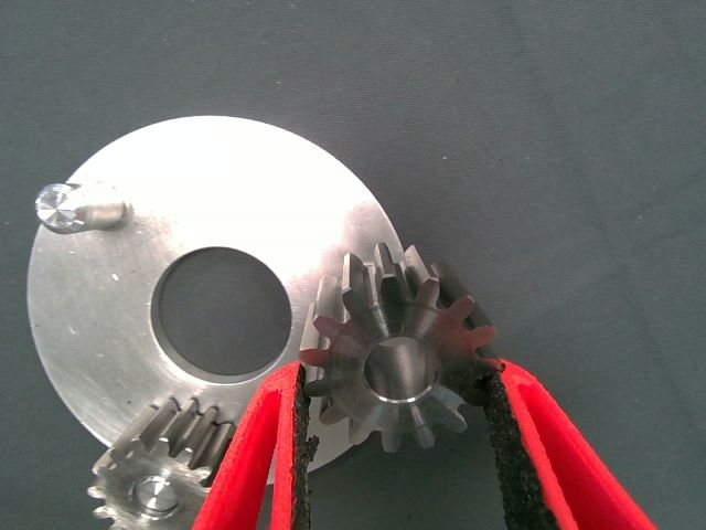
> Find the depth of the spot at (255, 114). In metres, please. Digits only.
0.150
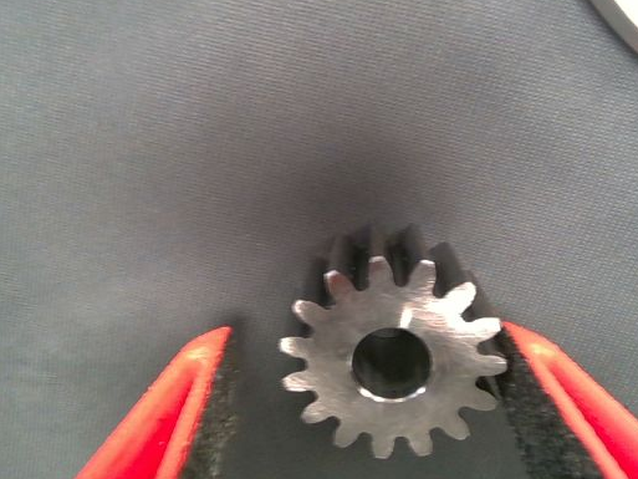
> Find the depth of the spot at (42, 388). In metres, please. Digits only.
0.124
